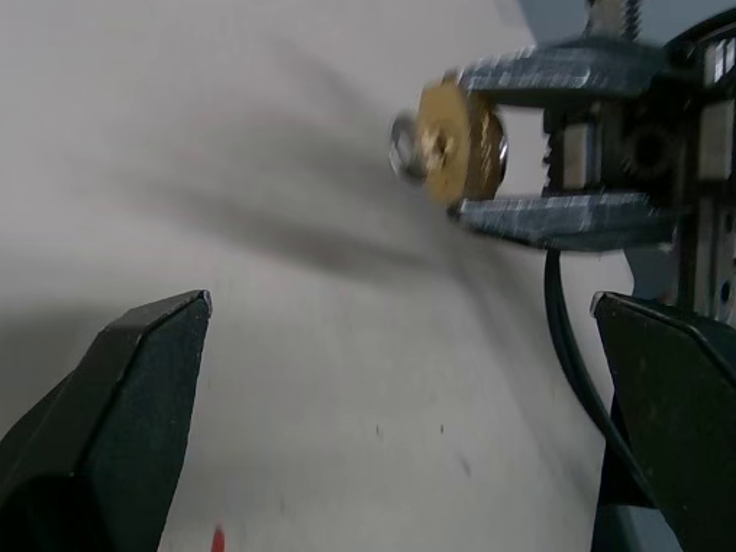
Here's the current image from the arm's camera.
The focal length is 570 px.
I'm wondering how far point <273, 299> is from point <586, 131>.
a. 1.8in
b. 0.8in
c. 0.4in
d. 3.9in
d. 3.9in
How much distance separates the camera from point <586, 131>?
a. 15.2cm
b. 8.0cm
a. 15.2cm
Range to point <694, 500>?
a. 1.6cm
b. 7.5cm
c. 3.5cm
b. 7.5cm
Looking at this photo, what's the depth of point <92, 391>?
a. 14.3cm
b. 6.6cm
b. 6.6cm
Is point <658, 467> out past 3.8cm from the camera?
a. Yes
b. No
a. Yes
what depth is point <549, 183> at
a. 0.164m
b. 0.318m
a. 0.164m
